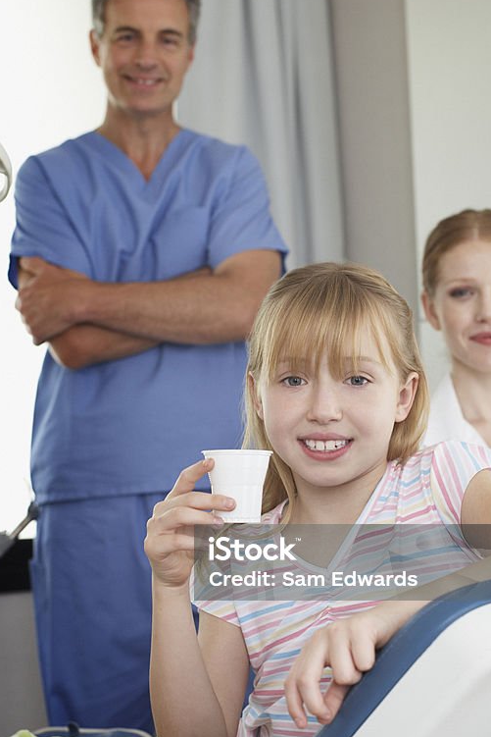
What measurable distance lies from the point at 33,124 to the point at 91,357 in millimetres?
964

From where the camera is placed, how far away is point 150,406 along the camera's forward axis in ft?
7.27

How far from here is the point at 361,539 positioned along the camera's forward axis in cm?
118

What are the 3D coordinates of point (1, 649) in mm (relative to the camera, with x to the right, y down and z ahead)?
(-612, 703, 2719)

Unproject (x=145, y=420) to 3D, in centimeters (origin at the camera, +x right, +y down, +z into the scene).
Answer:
(-20, 11, 220)

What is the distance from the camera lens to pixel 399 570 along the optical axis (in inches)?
44.5

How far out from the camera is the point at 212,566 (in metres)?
1.09

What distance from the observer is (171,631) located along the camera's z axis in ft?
3.46

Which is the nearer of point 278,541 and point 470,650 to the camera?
point 470,650

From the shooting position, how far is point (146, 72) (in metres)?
2.40

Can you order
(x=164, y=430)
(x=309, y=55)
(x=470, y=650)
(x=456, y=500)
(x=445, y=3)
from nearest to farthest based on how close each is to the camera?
(x=470, y=650), (x=456, y=500), (x=164, y=430), (x=445, y=3), (x=309, y=55)

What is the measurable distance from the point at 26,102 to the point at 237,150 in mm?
757

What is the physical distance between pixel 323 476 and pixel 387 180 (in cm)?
207

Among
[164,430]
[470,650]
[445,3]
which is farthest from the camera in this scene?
[445,3]

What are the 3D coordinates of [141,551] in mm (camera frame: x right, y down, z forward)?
(-214, 375, 2232)

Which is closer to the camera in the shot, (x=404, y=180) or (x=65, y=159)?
(x=65, y=159)

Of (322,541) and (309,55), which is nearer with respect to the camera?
(322,541)

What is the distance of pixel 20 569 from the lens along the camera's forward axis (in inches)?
108

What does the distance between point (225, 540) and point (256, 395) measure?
23 cm

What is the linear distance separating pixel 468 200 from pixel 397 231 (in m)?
0.46

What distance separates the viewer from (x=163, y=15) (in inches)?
93.9

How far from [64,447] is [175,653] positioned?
1219 millimetres

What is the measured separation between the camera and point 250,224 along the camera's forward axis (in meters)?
2.31
